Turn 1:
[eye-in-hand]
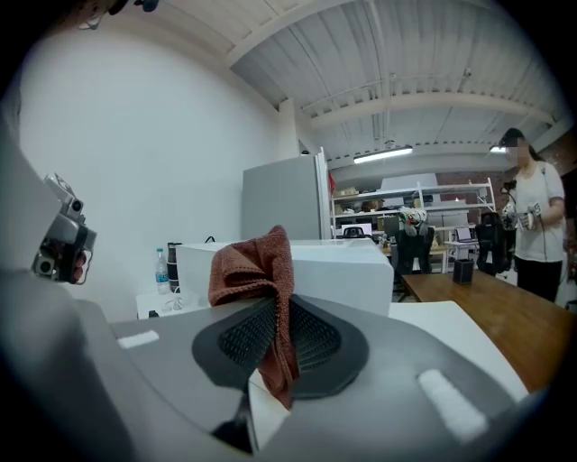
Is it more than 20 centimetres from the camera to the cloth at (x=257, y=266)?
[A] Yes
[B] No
[B] No
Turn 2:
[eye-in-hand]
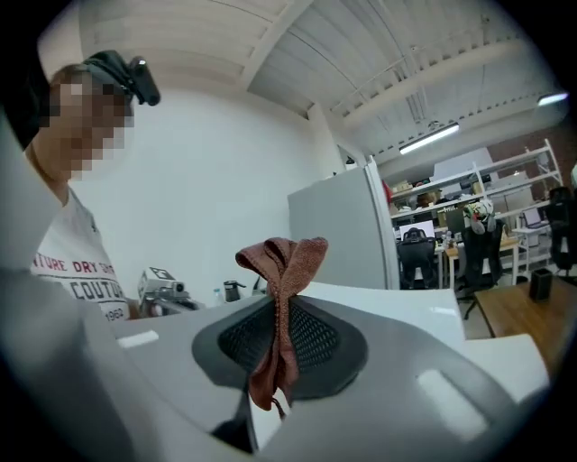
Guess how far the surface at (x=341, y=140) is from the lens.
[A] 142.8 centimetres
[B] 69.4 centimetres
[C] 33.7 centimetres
[A] 142.8 centimetres
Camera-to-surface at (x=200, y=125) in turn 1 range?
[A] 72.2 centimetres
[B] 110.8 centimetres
[A] 72.2 centimetres
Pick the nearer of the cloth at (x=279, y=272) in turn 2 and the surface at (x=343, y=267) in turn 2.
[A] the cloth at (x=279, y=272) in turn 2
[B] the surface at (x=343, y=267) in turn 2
[A] the cloth at (x=279, y=272) in turn 2
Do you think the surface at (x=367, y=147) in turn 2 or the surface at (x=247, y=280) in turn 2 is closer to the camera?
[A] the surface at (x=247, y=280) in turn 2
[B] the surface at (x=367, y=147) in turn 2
[A] the surface at (x=247, y=280) in turn 2
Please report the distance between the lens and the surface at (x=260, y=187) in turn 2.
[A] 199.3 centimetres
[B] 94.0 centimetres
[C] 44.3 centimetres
[B] 94.0 centimetres
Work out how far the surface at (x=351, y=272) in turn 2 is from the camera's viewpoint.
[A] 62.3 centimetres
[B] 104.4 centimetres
[A] 62.3 centimetres
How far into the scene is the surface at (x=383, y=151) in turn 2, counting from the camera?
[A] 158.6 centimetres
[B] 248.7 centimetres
[B] 248.7 centimetres
